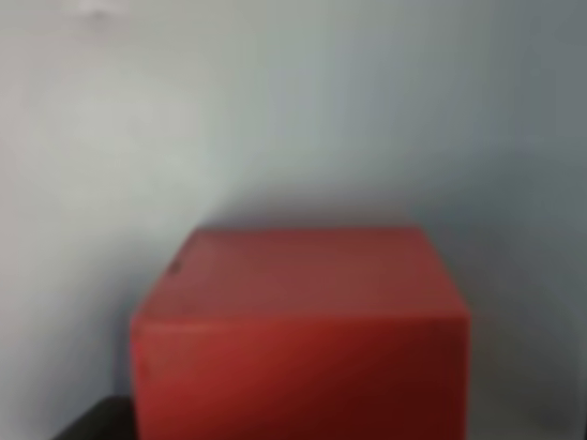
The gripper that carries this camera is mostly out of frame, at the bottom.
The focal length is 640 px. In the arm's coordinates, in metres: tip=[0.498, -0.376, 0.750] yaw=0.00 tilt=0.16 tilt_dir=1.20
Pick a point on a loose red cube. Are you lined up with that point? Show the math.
Loose red cube: pixel (299, 365)
Spot straight below the gripper: (358, 426)
Gap right in the picture: about -0.011 m
Gap up in the picture: about 0.024 m
Picture right, in the arm's axes = (cos(yaw), sin(yaw)) = (cos(0.00), sin(0.00)) = (1.000, 0.000)
Picture up, in the arm's axes = (-sin(yaw), cos(yaw)) = (0.000, 1.000)
Move = gap right * picture right + gap up * picture up = -0.011 * (1.000, 0.000) + 0.024 * (0.000, 1.000) = (-0.011, 0.024) m
Goal = tip + move = (0.498, -0.376) + (-0.011, 0.024) = (0.487, -0.352) m
Distance to move = sqrt((-0.011)^2 + 0.024^2) = 0.026 m
Lined up (within 0.02 m)? 0.026 >= 0.02, so no
